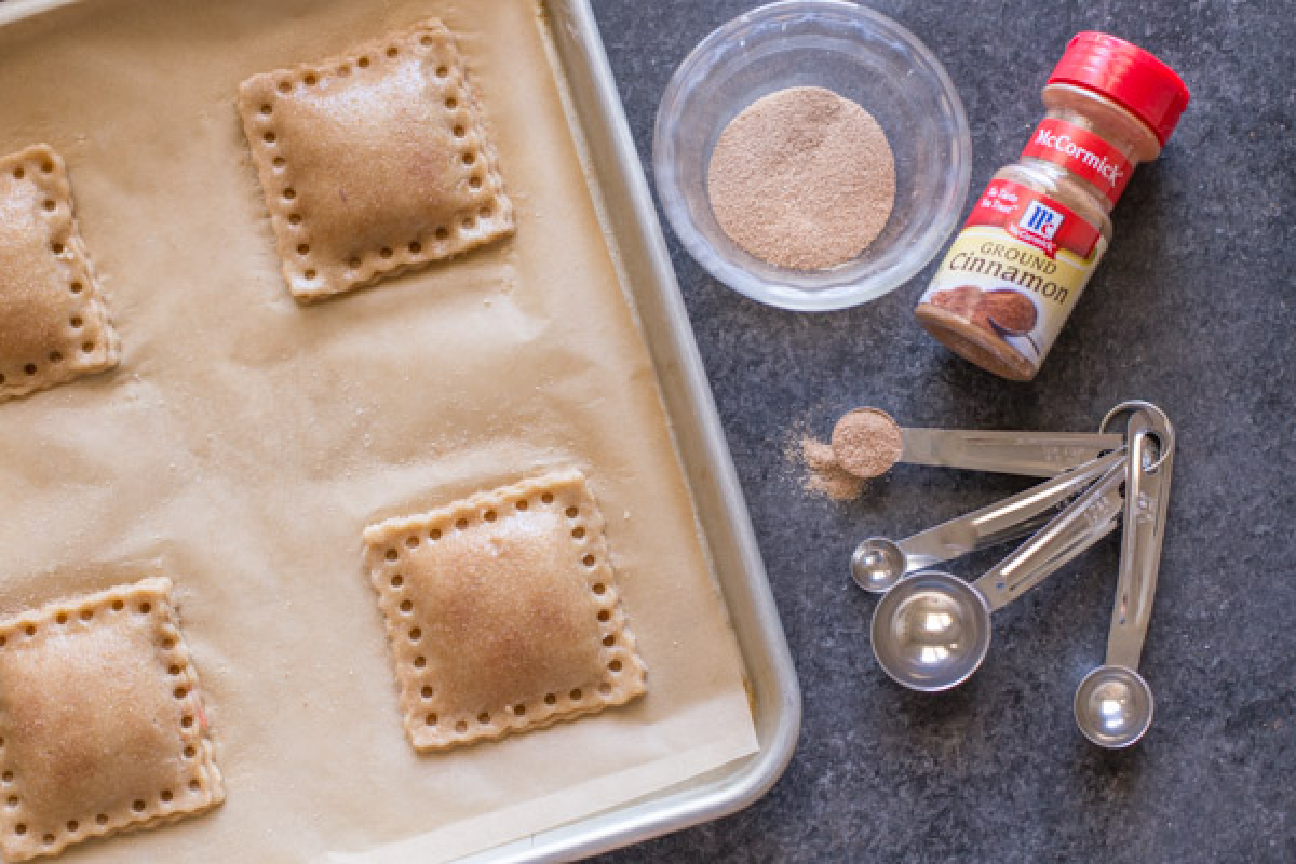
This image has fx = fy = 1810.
how long is the red plastic cap
Use millimeters. Just the number.
Answer:
40
How long would the spice container be if I held it up to a ruler, in millimeters? Just the number.
Answer:
108
To pick up the pastry pocket at (374, 163), how wide is it across, in millimeters? Just the number.
Answer:
77
How long does the metal measuring spoon at (1143, 536) measure from end to end, in millimeters? Just the number.
Answer:
109
Would a 80 millimeters slot accommodate the spice container widthwise? Reply YES or NO.
Answer:
YES
gripper aperture needed for the square pastry pocket at (504, 612), in millimeters? Just the number.
Answer:
82
